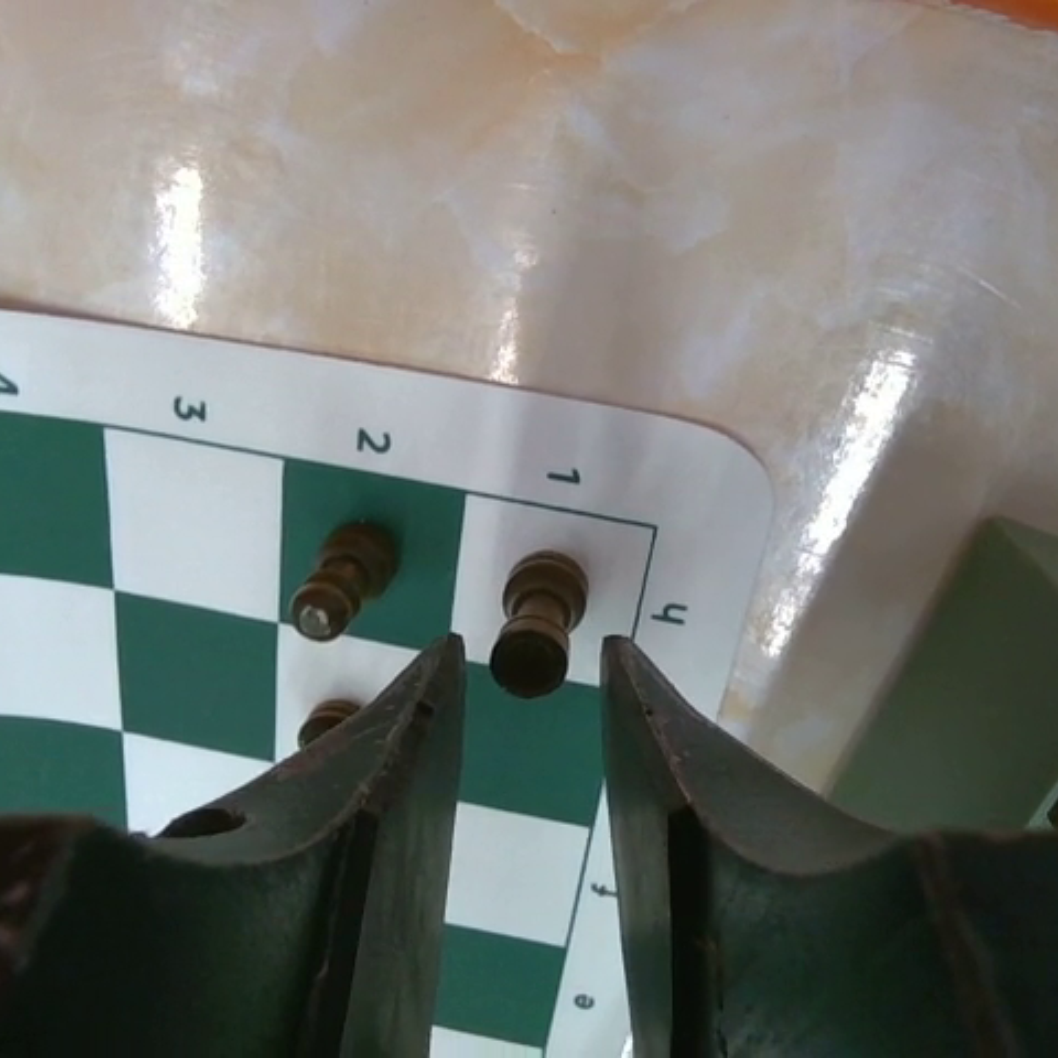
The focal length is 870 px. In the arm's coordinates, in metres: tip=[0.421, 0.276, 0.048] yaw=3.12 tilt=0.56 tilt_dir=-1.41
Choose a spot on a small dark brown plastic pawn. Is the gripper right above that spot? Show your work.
Small dark brown plastic pawn: at (545, 594)
Spot straight below the gripper: (531, 653)
Offset right in the picture: about 0.001 m
Offset up in the picture: about 0.006 m
Picture right, in the arm's axes = (cos(yaw), sin(yaw)) = (cos(3.12), sin(3.12)) = (-1.000, 0.022)
Picture up, in the arm's axes = (-sin(yaw), cos(yaw)) = (-0.022, -1.000)
Move = offset right * picture right + offset up * picture up = 0.001 * (-1.000, 0.022) + 0.006 * (-0.022, -1.000) = (-0.001, -0.006) m
New position = tip + move = (0.421, 0.276) + (-0.001, -0.006) = (0.420, 0.270) m
Distance to move = sqrt((-0.001)^2 + (-0.006)^2) = 0.006 m
Lined up (within 0.02 m)? 0.006 < 0.02, so yes
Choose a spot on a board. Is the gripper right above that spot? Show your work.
Board: at (95, 508)
Spot straight below the gripper: (531, 653)
Offset right in the picture: about -0.093 m
Offset up in the picture: about 0.015 m
Picture right, in the arm's axes = (cos(yaw), sin(yaw)) = (cos(3.12), sin(3.12)) = (-1.000, 0.022)
Picture up, in the arm's axes = (-sin(yaw), cos(yaw)) = (-0.022, -1.000)
Move = offset right * picture right + offset up * picture up = -0.093 * (-1.000, 0.022) + 0.015 * (-0.022, -1.000) = (0.093, -0.017) m
New position = tip + move = (0.421, 0.276) + (0.093, -0.017) = (0.514, 0.259) m
Distance to move = sqrt(0.093^2 + (-0.017)^2) = 0.095 m
Lined up (within 0.02 m)? 0.095 >= 0.02, so no
